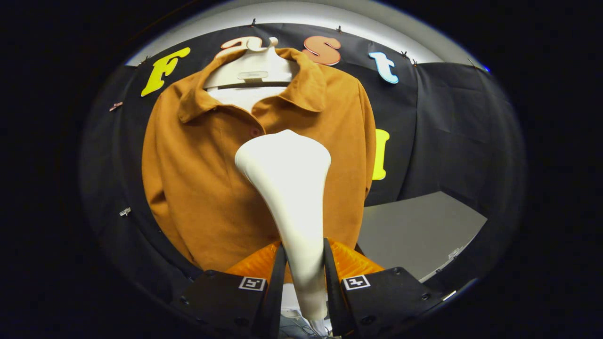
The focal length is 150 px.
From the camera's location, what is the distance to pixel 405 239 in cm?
23.4

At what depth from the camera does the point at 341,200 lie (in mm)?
226

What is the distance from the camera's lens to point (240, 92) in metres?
0.154

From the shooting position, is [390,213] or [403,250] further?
[390,213]

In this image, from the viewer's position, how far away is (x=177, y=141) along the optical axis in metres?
0.156

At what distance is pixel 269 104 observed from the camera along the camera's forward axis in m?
0.168

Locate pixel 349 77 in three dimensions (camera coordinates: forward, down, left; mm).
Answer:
(185, -175, -69)

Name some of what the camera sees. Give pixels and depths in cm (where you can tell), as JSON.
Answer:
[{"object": "brown collared shirt", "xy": [207, 179], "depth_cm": 17.5}, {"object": "white hanger", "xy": [252, 70]}, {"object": "white garment steamer", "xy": [289, 188], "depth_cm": 11.8}, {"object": "black cloth wall", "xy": [452, 132]}]

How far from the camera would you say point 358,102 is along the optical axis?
20.1 centimetres

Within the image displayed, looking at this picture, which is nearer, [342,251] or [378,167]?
[342,251]

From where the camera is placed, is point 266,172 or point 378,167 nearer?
point 266,172

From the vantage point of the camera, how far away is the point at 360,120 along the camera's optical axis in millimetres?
209

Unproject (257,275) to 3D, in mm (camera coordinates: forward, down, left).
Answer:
(74, 72, 30)

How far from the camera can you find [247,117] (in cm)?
16.4

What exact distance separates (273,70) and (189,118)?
136 mm

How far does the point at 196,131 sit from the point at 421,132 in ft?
3.740

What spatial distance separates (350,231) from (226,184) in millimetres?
212

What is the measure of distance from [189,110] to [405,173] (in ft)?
3.706
